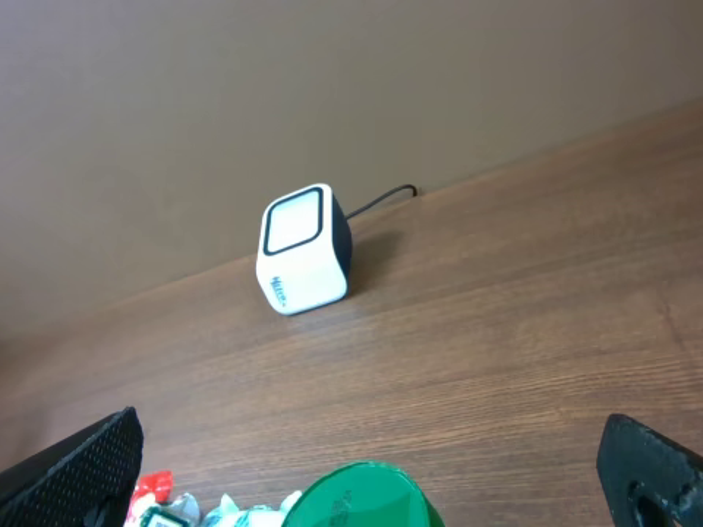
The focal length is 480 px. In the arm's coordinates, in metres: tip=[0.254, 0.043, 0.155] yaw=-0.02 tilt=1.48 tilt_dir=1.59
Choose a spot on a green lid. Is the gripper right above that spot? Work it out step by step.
Green lid: pixel (366, 496)
Going straight down, the gripper lands: below the picture
Error right in the picture ~ -0.040 m
Error up in the picture ~ 0.051 m
Picture right, in the arm's axes = (cos(yaw), sin(yaw)) = (cos(-0.02), sin(-0.02)) = (1.000, -0.020)
Picture up, in the arm's axes = (-sin(yaw), cos(yaw)) = (0.020, 1.000)
Move = error right * picture right + error up * picture up = -0.040 * (1.000, -0.020) + 0.051 * (0.020, 1.000) = (-0.039, 0.052) m
New position = tip + move = (0.254, 0.043) + (-0.039, 0.052) = (0.215, 0.095) m
Distance to move = sqrt((-0.039)**2 + 0.052**2) = 0.065 m
Lined up (within 0.02 m)? 0.065 >= 0.02, so no
